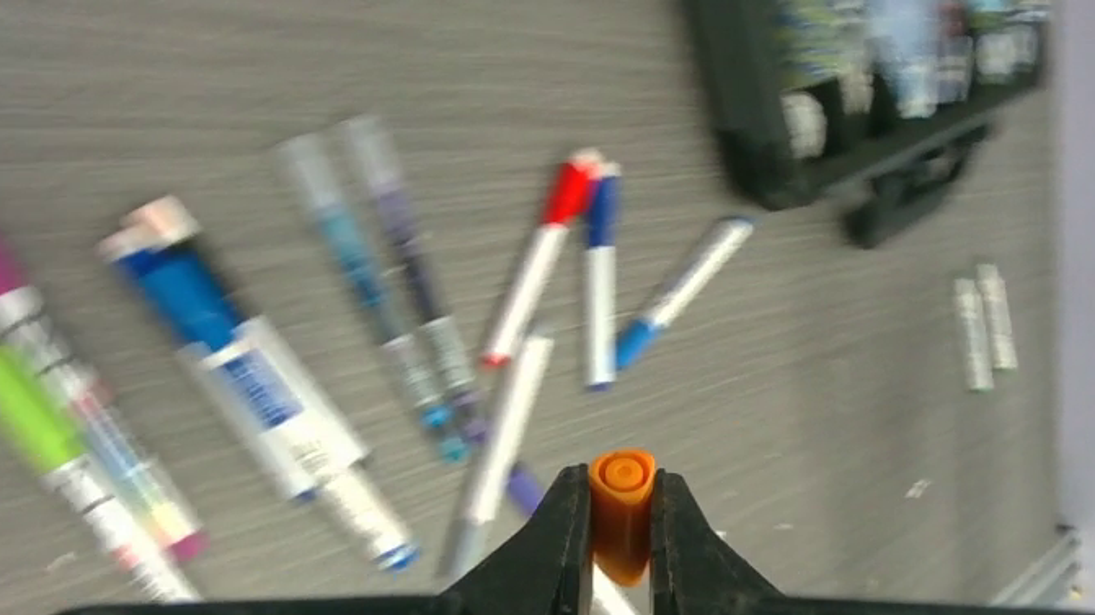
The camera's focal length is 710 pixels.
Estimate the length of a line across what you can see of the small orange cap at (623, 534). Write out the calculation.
True span ≈ 2.6 cm
Edges: (623, 451), (623, 586)
Span in the image = 586 − 451 = 135 px
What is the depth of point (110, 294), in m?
0.229
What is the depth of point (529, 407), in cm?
33.3
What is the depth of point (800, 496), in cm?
47.2
